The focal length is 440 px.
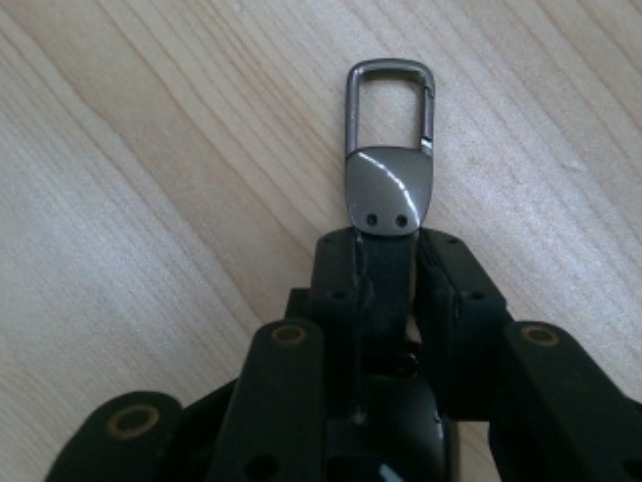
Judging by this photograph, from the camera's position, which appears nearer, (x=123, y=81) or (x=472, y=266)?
(x=472, y=266)

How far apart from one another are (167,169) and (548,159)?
3.80 inches

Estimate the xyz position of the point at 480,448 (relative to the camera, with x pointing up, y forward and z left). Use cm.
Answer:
(-5.3, 10.8, -4.1)

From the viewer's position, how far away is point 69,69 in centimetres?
11.6

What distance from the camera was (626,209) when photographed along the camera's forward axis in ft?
0.34

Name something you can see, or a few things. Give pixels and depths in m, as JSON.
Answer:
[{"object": "pale wood-grain table", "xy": [77, 201], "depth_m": 0.117}, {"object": "small metal keychain clip", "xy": [388, 151], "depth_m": 0.086}]

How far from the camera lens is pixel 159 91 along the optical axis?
11.4 cm

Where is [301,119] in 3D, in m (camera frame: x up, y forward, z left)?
(0.031, 0.111, 0.005)

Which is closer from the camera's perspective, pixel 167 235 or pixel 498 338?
pixel 498 338

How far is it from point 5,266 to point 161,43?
0.07 metres

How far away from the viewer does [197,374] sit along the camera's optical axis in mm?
115

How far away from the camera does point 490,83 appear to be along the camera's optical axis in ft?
0.35

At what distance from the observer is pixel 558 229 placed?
106 mm

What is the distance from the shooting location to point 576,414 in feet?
0.17

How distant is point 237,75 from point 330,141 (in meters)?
0.03

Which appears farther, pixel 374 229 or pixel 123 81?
pixel 123 81

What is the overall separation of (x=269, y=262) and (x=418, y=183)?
45 millimetres

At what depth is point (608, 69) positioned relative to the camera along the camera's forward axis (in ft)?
0.34
